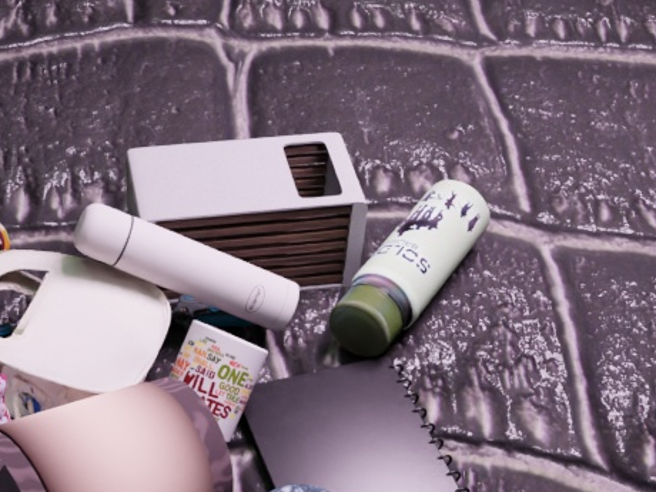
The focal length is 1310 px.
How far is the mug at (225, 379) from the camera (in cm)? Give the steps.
Edge pixels: (263, 348), (224, 438)
Real size across the view ~ 9.1 cm
Size in pixels = sqrt((263 - 224)**2 + (438 - 348)**2) = 98 px
Depth = focal length * real size / size in pixels = 1310 * 9.1 / 98 = 121.6 cm
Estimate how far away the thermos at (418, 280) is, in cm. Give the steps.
Edge pixels: (475, 189), (342, 351)
Real size across the view ~ 21.5 cm
Size in pixels = sqrt((475 - 342)**2 + (351 - 189)**2) = 210 px
Depth = focal length * real size / size in pixels = 1310 * 21.5 / 210 = 134.1 cm
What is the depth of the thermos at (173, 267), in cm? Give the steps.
Edge pixels: (76, 223), (296, 311)
Real size across the view ~ 22.9 cm
Size in pixels = sqrt((296 - 76)**2 + (311 - 223)**2) = 237 px
Depth = focal length * real size / size in pixels = 1310 * 22.9 / 237 = 126.6 cm
